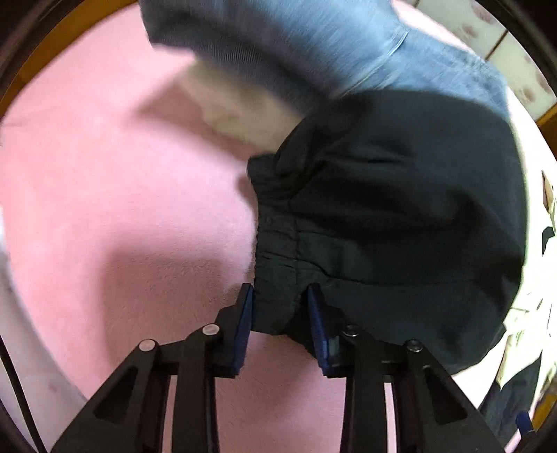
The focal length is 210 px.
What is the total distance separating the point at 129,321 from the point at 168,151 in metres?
0.12

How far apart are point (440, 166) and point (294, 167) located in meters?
0.08

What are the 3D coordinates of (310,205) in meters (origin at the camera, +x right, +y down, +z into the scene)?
(0.019, -0.017, 0.120)

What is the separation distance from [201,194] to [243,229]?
36 mm

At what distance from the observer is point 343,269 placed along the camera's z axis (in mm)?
125

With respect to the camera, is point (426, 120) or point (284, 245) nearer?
point (426, 120)

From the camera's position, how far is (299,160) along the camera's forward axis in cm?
11.0

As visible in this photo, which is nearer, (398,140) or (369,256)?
(398,140)

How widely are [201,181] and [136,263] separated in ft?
0.22

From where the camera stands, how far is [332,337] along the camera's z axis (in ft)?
0.23

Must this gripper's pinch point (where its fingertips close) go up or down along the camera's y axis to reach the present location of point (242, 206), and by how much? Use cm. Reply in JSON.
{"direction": "up", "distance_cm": 5.4}

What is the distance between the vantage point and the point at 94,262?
0.10 metres

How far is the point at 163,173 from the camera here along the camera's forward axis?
0.13 metres

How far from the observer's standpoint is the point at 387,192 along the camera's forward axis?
92 mm

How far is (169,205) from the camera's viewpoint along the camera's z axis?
0.12 meters

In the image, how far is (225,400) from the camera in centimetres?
10.2

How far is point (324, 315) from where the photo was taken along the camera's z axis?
0.08m

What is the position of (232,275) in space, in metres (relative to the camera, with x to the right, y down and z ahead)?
(-0.027, 0.023, 0.122)

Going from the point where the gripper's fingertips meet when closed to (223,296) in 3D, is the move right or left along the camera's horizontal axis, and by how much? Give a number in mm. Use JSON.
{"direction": "left", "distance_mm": 31}

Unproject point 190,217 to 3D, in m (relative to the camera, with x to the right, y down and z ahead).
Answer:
(-0.054, -0.012, 0.125)

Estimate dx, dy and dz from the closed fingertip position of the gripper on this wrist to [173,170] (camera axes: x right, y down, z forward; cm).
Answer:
(-7.1, -8.0, 0.0)

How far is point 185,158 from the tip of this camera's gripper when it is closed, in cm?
11.1

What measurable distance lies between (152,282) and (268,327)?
7.4 cm

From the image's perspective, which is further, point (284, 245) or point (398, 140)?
point (284, 245)

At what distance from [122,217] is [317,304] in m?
0.13
